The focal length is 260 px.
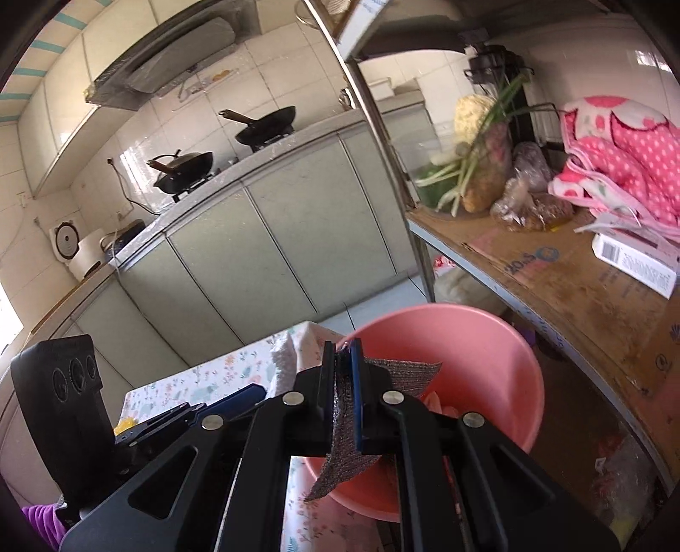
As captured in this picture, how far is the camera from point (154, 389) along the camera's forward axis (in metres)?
0.414

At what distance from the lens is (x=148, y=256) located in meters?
0.893

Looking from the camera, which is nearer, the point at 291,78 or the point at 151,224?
the point at 151,224

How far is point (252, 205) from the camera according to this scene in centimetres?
90.6

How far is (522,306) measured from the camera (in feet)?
0.771

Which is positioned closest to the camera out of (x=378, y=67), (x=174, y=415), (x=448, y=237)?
(x=174, y=415)

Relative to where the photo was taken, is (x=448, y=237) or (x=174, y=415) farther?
(x=448, y=237)

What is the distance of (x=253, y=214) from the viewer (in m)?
0.922

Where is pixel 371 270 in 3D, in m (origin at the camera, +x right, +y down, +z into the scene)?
(0.132, -0.043, 1.123)

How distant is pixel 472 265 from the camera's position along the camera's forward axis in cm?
32.8

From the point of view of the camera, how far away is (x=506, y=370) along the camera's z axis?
220mm

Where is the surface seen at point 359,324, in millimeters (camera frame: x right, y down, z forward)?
(78, 186, 1098)

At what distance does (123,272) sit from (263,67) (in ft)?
4.287

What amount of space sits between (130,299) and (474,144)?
1.387 m

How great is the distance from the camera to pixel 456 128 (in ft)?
1.113

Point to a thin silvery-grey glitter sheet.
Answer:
[349,425]

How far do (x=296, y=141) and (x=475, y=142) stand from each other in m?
0.688

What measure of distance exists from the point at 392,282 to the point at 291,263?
457 millimetres
